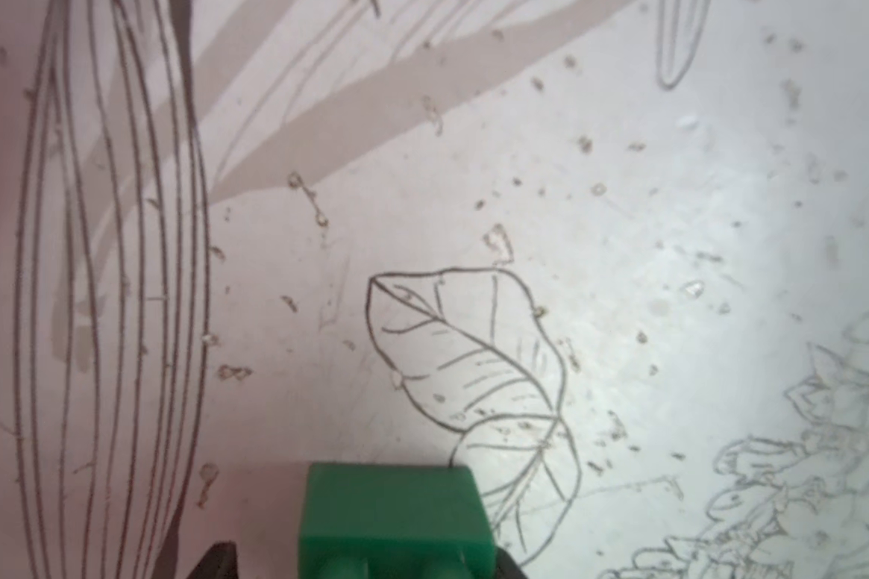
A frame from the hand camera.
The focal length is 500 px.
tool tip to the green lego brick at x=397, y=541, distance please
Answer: Roughly 2.1 centimeters.
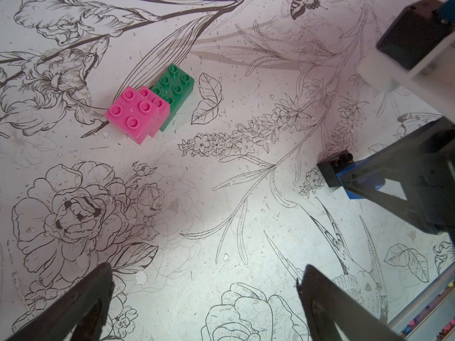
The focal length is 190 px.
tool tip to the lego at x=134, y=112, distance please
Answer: Roughly 12.6 centimeters.
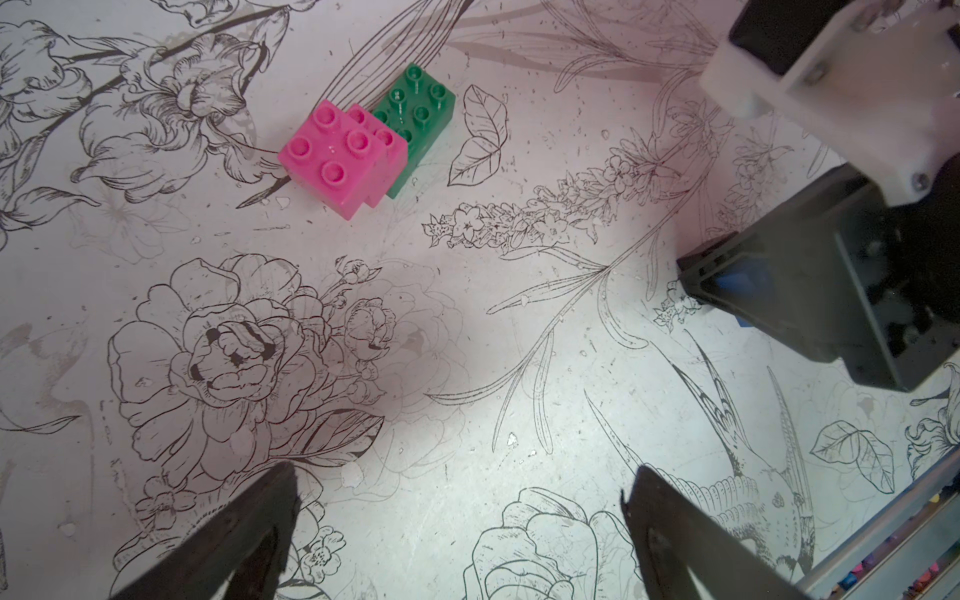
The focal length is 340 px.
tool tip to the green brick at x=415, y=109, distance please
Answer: Roughly 17.1 centimeters.
